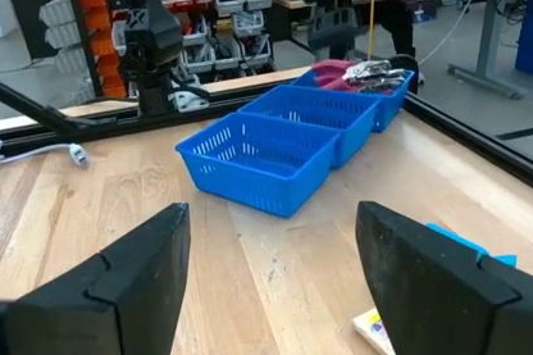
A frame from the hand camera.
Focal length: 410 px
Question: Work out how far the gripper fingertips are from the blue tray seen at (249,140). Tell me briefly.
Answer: I'd put it at 0.424 m.

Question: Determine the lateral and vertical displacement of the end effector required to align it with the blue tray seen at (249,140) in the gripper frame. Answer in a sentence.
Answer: Move the gripper 0.009 m to the right and 0.124 m down.

